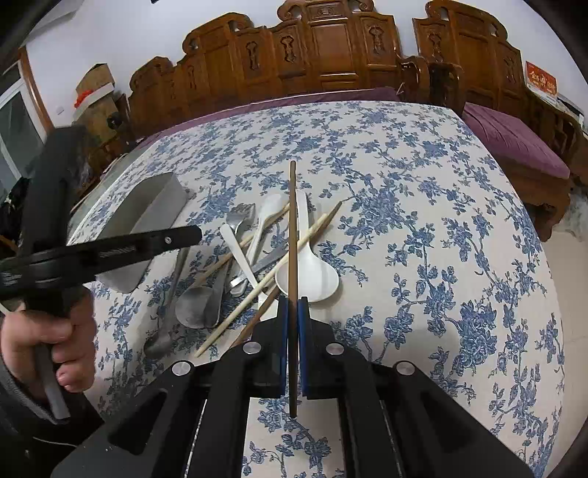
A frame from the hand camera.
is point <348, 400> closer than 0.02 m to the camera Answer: No
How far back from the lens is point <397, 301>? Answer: About 181 mm from the camera.
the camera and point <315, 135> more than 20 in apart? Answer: No
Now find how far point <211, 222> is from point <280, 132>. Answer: Around 276 mm.
